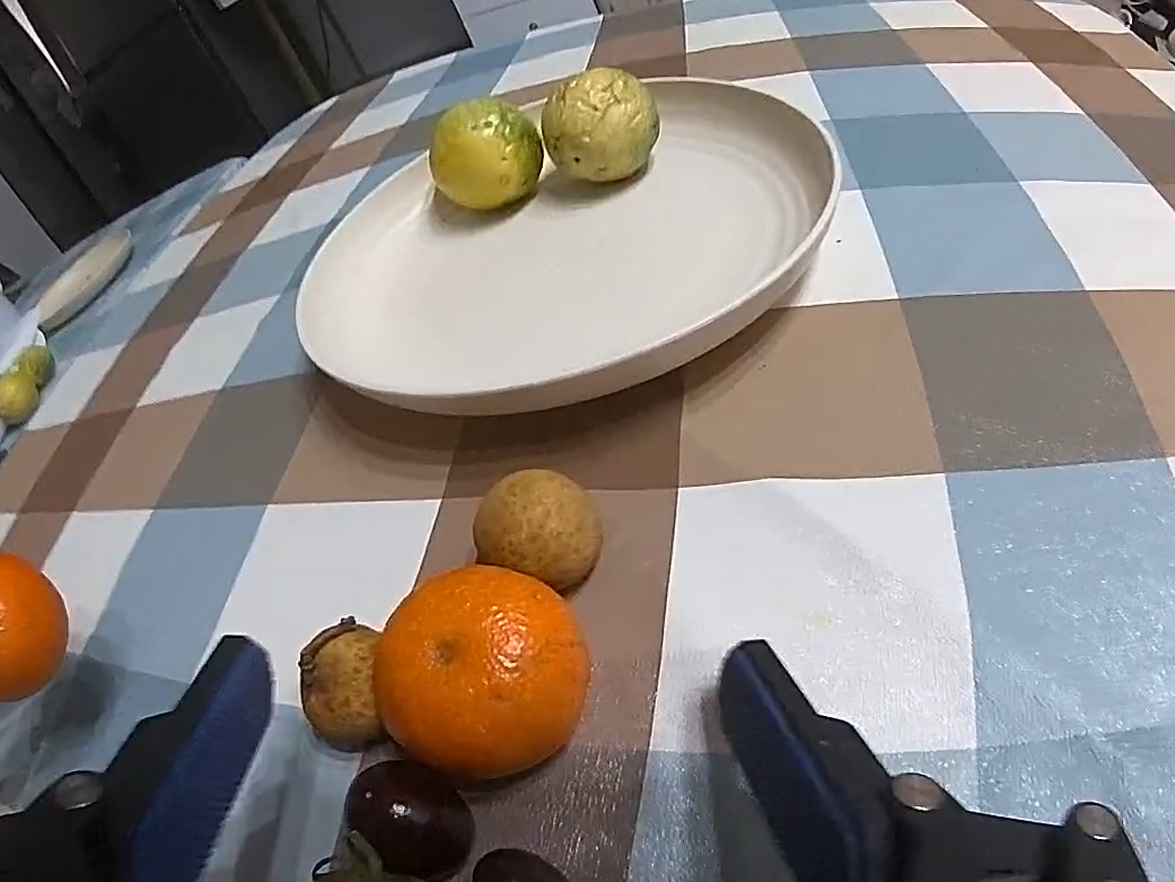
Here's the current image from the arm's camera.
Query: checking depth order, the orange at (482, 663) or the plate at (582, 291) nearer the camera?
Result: Should be the orange.
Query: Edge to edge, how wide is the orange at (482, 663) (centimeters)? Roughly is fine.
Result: 4 cm
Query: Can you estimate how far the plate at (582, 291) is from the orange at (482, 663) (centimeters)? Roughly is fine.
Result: 15 cm
